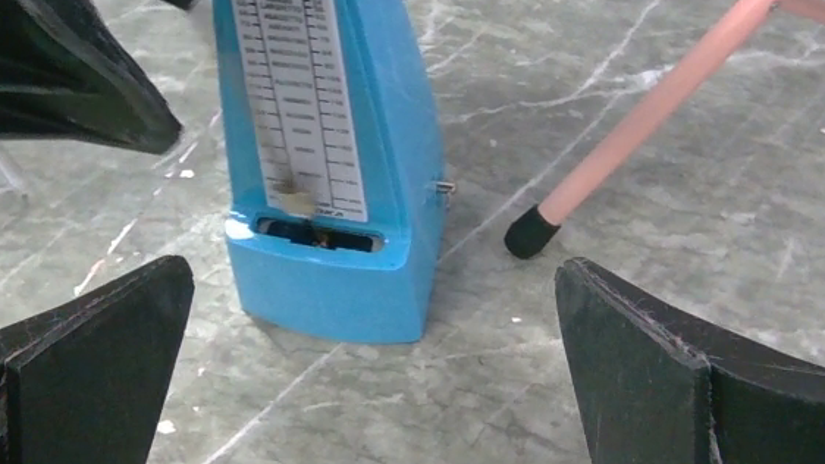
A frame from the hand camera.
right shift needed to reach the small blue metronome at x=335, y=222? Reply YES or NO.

NO.

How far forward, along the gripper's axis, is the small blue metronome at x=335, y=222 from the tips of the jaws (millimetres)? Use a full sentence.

For the fingertips to be even with the small blue metronome at x=335, y=222, the arm must advance 77 mm.

